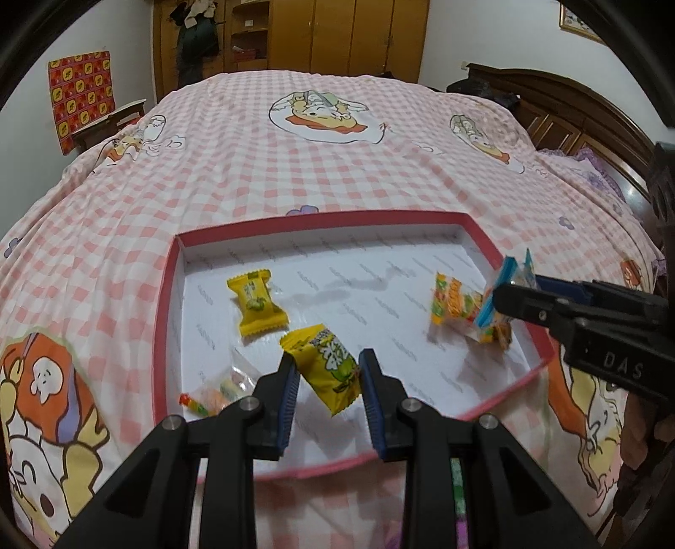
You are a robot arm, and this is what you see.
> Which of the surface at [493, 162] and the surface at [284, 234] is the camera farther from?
surface at [493, 162]
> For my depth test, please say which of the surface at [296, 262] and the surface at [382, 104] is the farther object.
surface at [382, 104]
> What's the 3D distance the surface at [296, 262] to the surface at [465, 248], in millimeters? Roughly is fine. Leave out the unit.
179
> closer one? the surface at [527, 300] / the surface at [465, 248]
surface at [527, 300]
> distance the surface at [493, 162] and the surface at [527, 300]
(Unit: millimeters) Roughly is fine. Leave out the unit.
656
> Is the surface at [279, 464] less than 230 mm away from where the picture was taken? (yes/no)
Yes.
